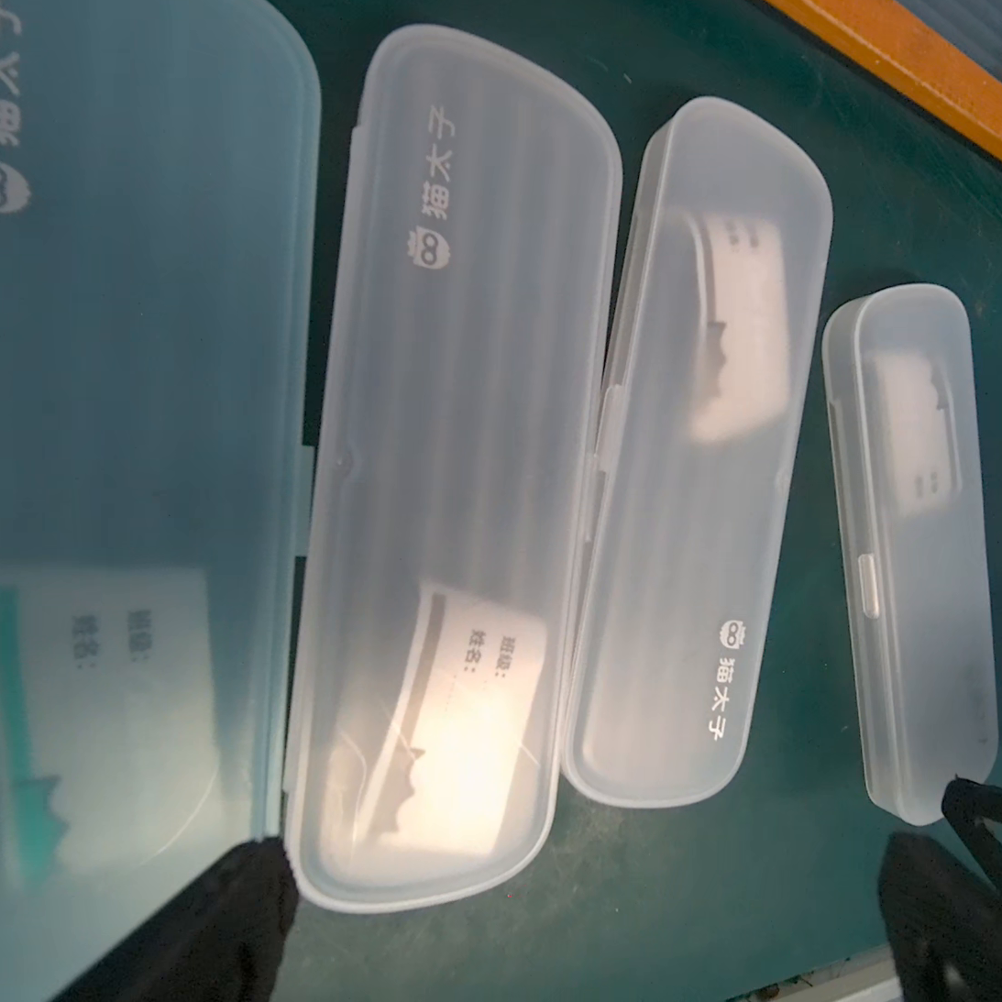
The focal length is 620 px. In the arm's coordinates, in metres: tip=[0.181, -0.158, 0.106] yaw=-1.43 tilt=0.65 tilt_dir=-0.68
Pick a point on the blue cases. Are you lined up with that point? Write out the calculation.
Blue cases: at (83, 380)
Where the gripper would land, going straight down: (446, 672)
Error right in the image ≈ -0.074 m
Error up in the image ≈ 0.069 m
Image right, in the arm's axes = (cos(yaw), sin(yaw)) = (cos(-1.43), sin(-1.43)) = (0.140, -0.990)
Image up, in the arm's axes = (-sin(yaw), cos(yaw)) = (0.990, 0.140)
Move = error right × image right + error up × image up = -0.074 × (0.140, -0.990) + 0.069 × (0.990, 0.140) = (0.058, 0.083) m
Target = tip + move = (0.181, -0.158) + (0.058, 0.083) = (0.239, -0.075) m
Length of the move = √(0.058² + 0.083²) = 0.101 m
Lined up (within 0.02 m)? 0.101 ≥ 0.02, so no
